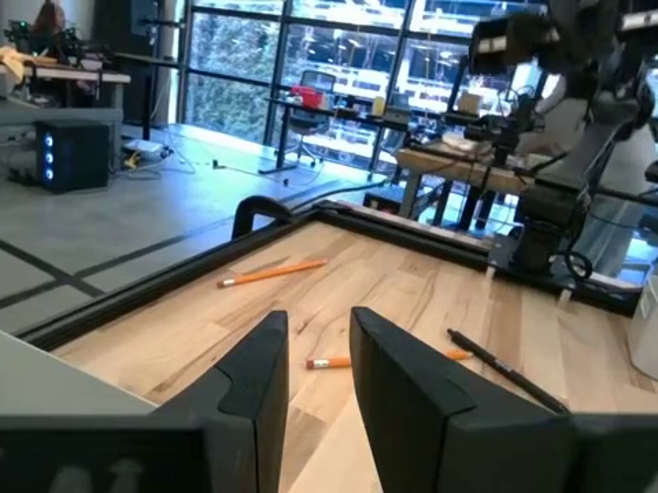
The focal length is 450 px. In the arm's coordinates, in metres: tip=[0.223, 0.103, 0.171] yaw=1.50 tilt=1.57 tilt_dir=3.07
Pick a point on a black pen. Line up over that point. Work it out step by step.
Black pen: pixel (465, 343)
Where the gripper would land: below the image
Gap right in the image: about 0.225 m
Gap up in the image: about 0.319 m
Image right, in the arm's axes = (cos(yaw), sin(yaw)) = (cos(1.50), sin(1.50)) = (0.071, 0.997)
Image up, in the arm's axes = (-sin(yaw), cos(yaw)) = (-0.997, 0.071)
Move = gap right * image right + gap up * image up = 0.225 * (0.071, 0.997) + 0.319 * (-0.997, 0.071) = (-0.302, 0.247) m
New position = tip + move = (0.223, 0.103) + (-0.302, 0.247) = (-0.079, 0.350) m
Length of the move = sqrt((-0.302)^2 + 0.247^2) = 0.390 m
Lined up to begin with (within 0.02 m)? 0.390 >= 0.02, so no
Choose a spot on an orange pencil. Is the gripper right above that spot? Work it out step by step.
Orange pencil: pixel (241, 280)
Where the gripper would land: below the image
Gap right in the image: about -0.023 m
Gap up in the image: about 0.401 m
Image right, in the arm's axes = (cos(yaw), sin(yaw)) = (cos(1.50), sin(1.50)) = (0.071, 0.997)
Image up, in the arm's axes = (-sin(yaw), cos(yaw)) = (-0.997, 0.071)
Move = gap right * image right + gap up * image up = -0.023 * (0.071, 0.997) + 0.401 * (-0.997, 0.071) = (-0.401, 0.006) m
New position = tip + move = (0.223, 0.103) + (-0.401, 0.006) = (-0.178, 0.109) m
Length of the move = sqrt((-0.401)^2 + 0.006^2) = 0.401 m
Lined up (within 0.02 m)? 0.401 >= 0.02, so no
